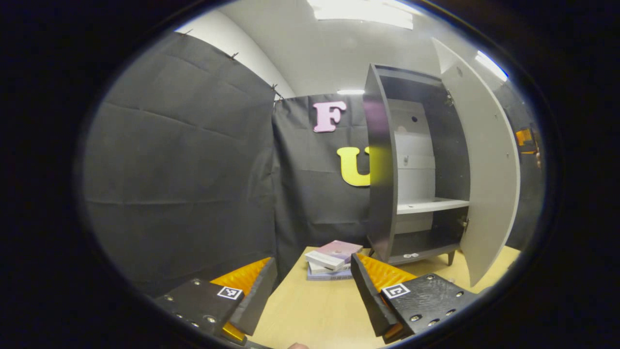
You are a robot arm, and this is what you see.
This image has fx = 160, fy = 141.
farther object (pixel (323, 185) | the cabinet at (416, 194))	Pixel (323, 185)
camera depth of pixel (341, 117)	1.19 metres
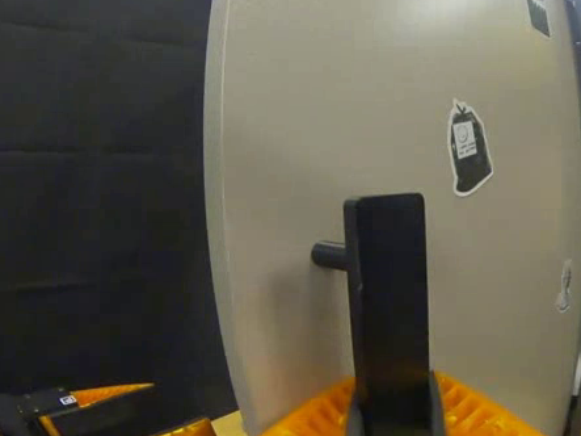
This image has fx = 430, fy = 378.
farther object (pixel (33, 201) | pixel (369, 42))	Pixel (33, 201)
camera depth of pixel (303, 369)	0.14 metres
